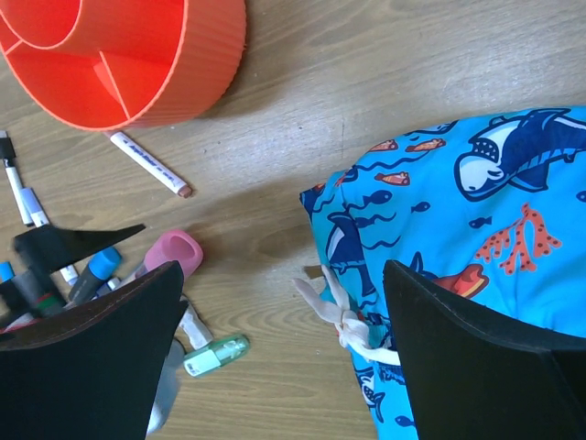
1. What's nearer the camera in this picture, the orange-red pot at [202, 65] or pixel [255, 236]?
The orange-red pot at [202, 65]
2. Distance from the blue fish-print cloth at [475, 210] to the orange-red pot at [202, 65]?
18.3 cm
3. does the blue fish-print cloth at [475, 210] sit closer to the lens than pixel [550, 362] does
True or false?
False
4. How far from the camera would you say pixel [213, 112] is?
29.7 cm
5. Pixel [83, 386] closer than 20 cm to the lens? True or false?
True
